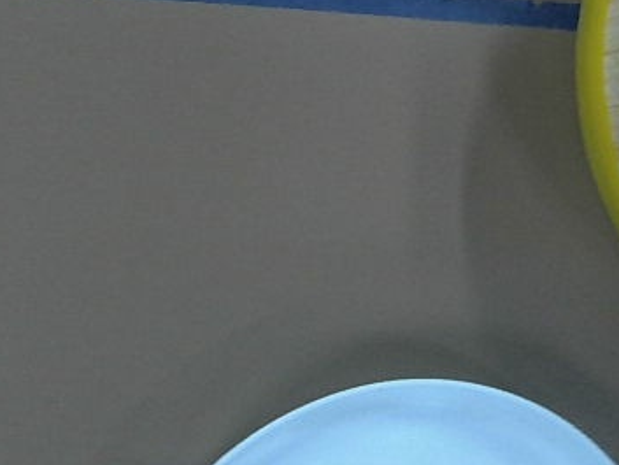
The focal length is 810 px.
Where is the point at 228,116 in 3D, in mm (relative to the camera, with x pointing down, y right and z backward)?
(-38, -26, -262)

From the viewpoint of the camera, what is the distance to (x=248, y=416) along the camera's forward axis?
0.886 ft

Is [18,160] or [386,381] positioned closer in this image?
[18,160]

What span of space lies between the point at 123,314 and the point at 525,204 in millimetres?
139

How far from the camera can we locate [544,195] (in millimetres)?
282

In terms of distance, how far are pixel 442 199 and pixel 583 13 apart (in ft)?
0.254

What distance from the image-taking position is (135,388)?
263 mm

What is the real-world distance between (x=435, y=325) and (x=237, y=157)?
8.8 centimetres

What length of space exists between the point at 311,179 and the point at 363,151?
0.020 metres

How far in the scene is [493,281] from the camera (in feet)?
0.922

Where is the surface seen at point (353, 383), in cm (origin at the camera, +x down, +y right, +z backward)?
(5.0, 1.5, -27.5)

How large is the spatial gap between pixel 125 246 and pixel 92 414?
0.053 m

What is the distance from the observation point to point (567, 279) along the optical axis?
28.5cm

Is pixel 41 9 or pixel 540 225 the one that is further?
pixel 540 225

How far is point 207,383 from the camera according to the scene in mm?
267

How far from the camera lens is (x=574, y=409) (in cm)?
28.9

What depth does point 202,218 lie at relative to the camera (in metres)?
0.263

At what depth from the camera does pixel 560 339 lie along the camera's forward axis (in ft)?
0.939

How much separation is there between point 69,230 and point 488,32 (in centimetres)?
15.4

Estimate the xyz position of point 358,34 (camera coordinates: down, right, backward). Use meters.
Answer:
(-0.066, 0.016, -0.268)

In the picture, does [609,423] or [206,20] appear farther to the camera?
[609,423]
